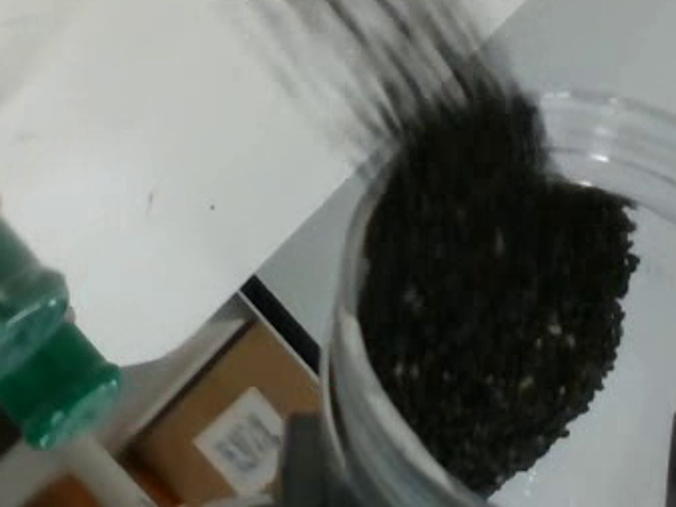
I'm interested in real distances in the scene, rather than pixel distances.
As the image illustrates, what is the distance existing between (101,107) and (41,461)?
857mm

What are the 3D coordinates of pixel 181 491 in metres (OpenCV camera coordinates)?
(-0.181, 0.277, 1.391)

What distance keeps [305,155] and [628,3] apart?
0.29 meters

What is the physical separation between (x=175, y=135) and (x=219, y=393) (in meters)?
0.87

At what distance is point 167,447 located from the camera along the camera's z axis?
1387mm

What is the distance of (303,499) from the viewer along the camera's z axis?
0.15 meters

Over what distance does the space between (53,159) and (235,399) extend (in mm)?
931

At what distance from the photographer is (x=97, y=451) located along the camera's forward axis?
47.06 inches

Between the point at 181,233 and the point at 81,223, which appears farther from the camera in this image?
the point at 181,233

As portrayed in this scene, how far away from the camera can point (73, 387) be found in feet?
1.18

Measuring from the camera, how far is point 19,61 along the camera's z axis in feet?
1.29

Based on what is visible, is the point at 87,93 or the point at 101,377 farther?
the point at 87,93

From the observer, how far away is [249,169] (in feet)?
2.14

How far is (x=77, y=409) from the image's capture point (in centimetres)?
36.5

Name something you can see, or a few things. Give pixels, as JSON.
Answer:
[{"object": "black granules", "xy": [482, 313]}]

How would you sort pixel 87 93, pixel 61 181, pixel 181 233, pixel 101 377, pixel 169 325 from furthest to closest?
pixel 169 325 > pixel 181 233 > pixel 61 181 > pixel 87 93 > pixel 101 377

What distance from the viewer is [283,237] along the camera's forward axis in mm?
821

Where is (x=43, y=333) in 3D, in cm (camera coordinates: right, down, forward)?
(-6.9, 1.9, 28.1)
